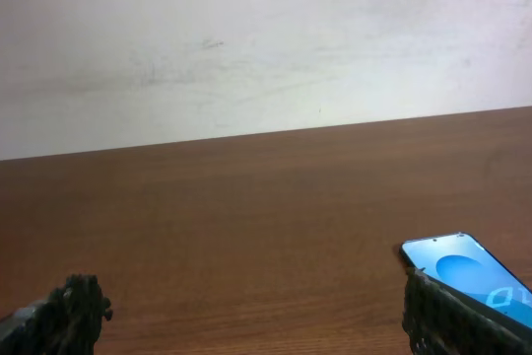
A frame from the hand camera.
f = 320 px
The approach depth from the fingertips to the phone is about 16.8 cm.
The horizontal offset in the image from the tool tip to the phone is 18.9 cm right.
